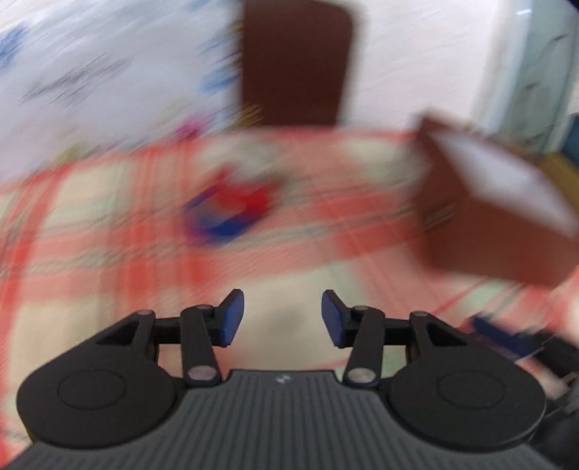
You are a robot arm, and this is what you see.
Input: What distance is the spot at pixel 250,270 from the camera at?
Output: 21.2 cm
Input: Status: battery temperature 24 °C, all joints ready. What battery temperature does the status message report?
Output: 24 °C
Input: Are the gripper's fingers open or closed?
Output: Open
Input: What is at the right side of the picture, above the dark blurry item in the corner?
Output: It is a brown box with a pale top or interior.
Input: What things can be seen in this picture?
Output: Black gripper, checked cloth, brown box, blurry red and blue item
